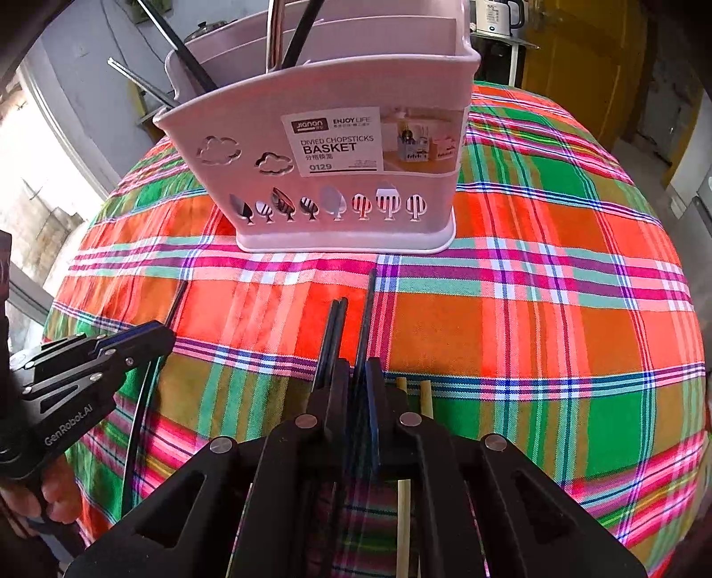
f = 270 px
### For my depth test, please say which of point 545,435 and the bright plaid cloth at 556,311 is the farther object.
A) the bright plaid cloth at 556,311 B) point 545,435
A

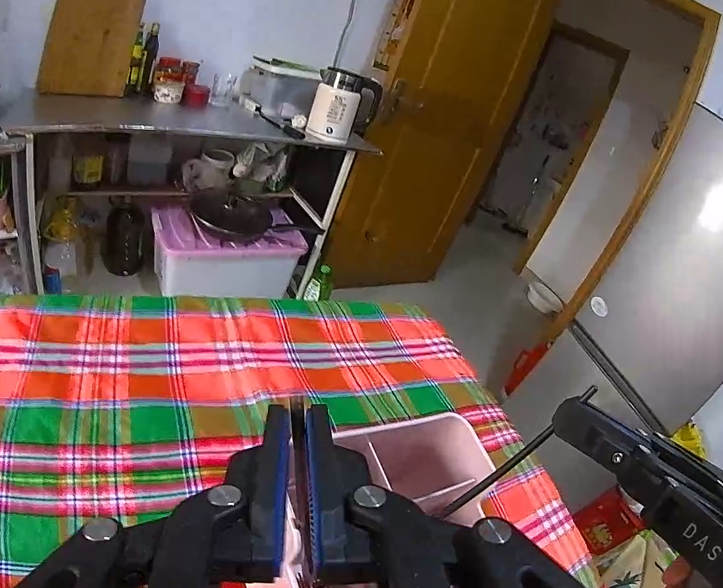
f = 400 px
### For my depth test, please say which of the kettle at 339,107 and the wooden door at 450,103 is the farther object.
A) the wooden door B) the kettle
A

